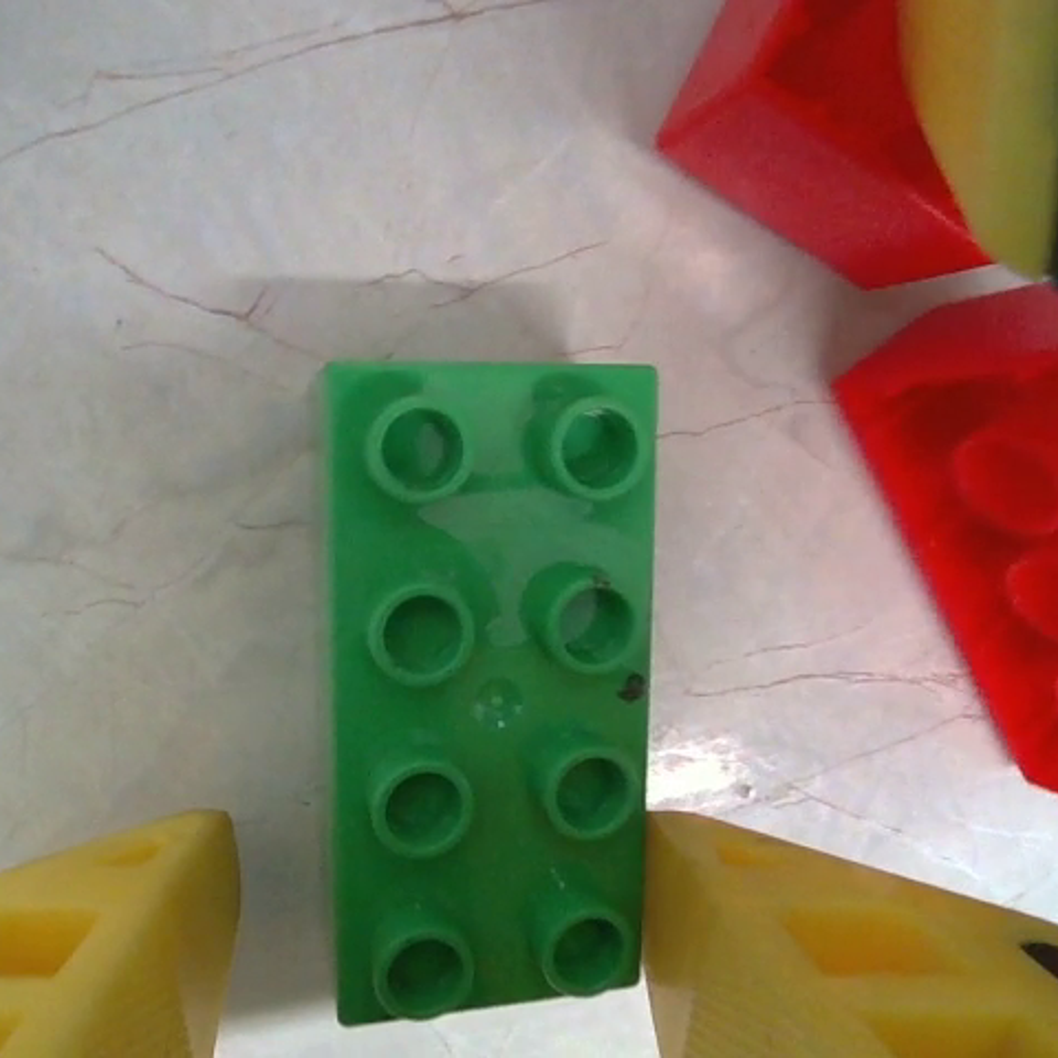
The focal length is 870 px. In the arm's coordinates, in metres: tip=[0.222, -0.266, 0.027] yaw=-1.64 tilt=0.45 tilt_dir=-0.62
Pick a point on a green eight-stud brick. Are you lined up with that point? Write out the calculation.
Green eight-stud brick: pixel (488, 695)
Where the gripper would land: (437, 859)
Error right in the picture: about 0.003 m
Error up in the picture: about 0.021 m
Picture right, in the arm's axes = (cos(yaw), sin(yaw)) = (cos(-1.64), sin(-1.64)) = (-0.069, -0.998)
Picture up, in the arm's axes = (-sin(yaw), cos(yaw)) = (0.998, -0.069)
Move = error right * picture right + error up * picture up = 0.003 * (-0.069, -0.998) + 0.021 * (0.998, -0.069) = (0.021, -0.004) m
Goal = tip + move = (0.222, -0.266) + (0.021, -0.004) = (0.243, -0.270) m
Distance to move = sqrt(0.021^2 + (-0.004)^2) = 0.021 m
Lined up (within 0.02 m)? 0.021 >= 0.02, so no
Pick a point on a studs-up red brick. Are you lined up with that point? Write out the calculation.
Studs-up red brick: pixel (1028, 585)
Where the gripper would land: (437, 859)
Error right in the picture: about 0.065 m
Error up in the picture: about 0.029 m
Picture right, in the arm's axes = (cos(yaw), sin(yaw)) = (cos(-1.64), sin(-1.64)) = (-0.069, -0.998)
Picture up, in the arm's axes = (-sin(yaw), cos(yaw)) = (0.998, -0.069)
Move = error right * picture right + error up * picture up = 0.065 * (-0.069, -0.998) + 0.029 * (0.998, -0.069) = (0.024, -0.067) m
Goal = tip + move = (0.222, -0.266) + (0.024, -0.067) = (0.246, -0.333) m
Distance to move = sqrt(0.024^2 + (-0.067)^2) = 0.071 m
Lined up (within 0.02 m)? 0.071 >= 0.02, so no
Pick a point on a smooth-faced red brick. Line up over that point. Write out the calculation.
Smooth-faced red brick: pixel (796, 133)
Where the gripper would land: (437, 859)
Error right in the picture: about 0.032 m
Error up in the picture: about 0.073 m
Picture right, in the arm's axes = (cos(yaw), sin(yaw)) = (cos(-1.64), sin(-1.64)) = (-0.069, -0.998)
Picture up, in the arm's axes = (-sin(yaw), cos(yaw)) = (0.998, -0.069)
Move = error right * picture right + error up * picture up = 0.032 * (-0.069, -0.998) + 0.073 * (0.998, -0.069) = (0.071, -0.037) m
Goal = tip + move = (0.222, -0.266) + (0.071, -0.037) = (0.293, -0.303) m
Distance to move = sqrt(0.071^2 + (-0.037)^2) = 0.080 m
Lined up already (within 0.02 m)? 0.080 >= 0.02, so no
